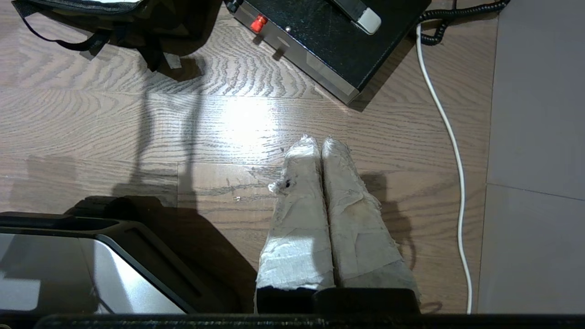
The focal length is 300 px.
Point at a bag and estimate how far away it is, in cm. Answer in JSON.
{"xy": [159, 26], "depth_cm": 47.0}
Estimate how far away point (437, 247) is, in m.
0.583
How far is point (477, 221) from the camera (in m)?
0.584
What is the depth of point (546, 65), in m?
0.440
